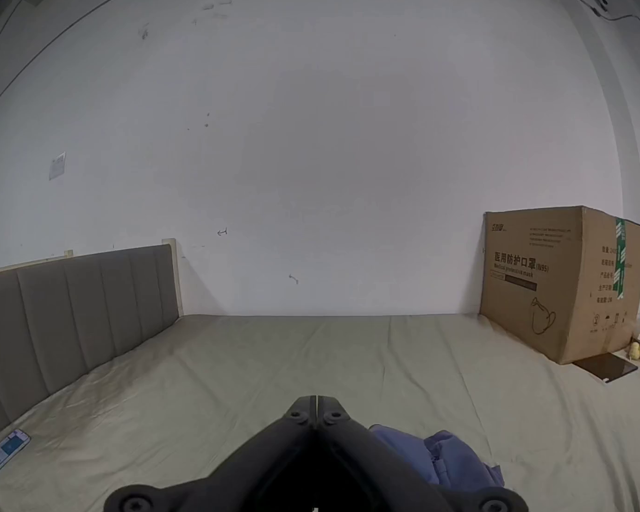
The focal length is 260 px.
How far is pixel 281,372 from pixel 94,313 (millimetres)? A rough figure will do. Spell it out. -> Six hundred twenty-six millimetres
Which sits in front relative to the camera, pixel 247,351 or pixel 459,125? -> Pixel 247,351
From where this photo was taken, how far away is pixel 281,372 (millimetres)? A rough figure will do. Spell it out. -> Six hundred fifty millimetres
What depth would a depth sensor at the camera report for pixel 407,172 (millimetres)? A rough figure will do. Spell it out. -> One thousand one hundred thirteen millimetres
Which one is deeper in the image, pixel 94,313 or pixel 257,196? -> Pixel 257,196
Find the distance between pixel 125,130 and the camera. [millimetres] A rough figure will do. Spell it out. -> One thousand one hundred thirty-two millimetres
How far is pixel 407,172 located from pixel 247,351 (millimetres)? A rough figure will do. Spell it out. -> Nine hundred eighty-seven millimetres
